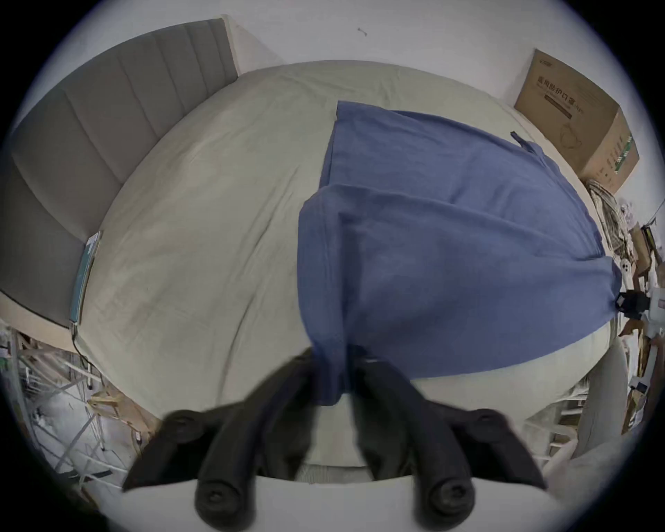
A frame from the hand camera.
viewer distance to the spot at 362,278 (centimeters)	16
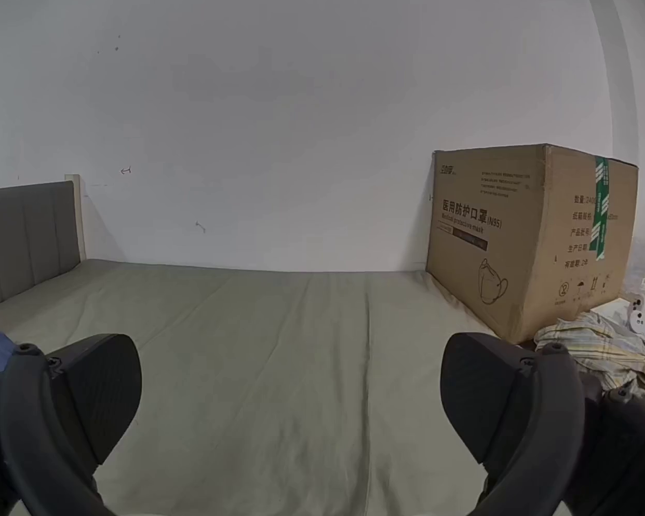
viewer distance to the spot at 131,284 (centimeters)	87
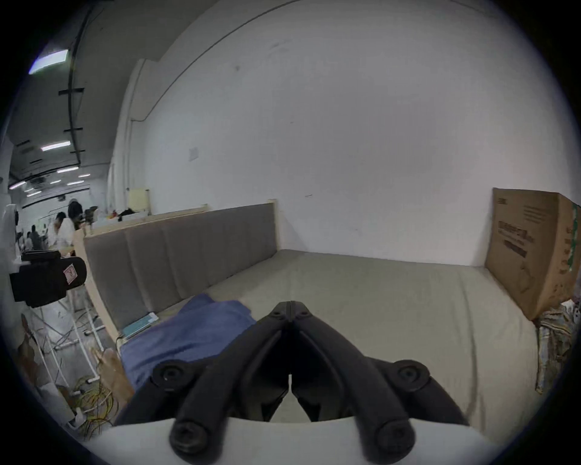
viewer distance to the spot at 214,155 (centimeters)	148
